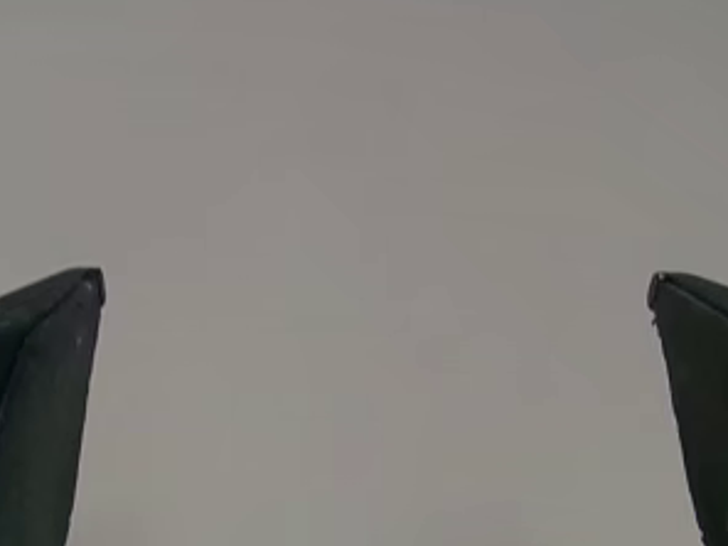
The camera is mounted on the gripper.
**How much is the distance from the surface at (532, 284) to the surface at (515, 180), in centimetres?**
~6.4 cm

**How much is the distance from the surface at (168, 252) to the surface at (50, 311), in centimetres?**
~20.3 cm

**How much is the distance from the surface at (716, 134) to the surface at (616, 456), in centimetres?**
~20.8 cm

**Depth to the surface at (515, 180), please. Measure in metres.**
~0.362 m

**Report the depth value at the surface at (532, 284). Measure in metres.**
~0.311 m

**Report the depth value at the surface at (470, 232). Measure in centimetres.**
~33.1 cm

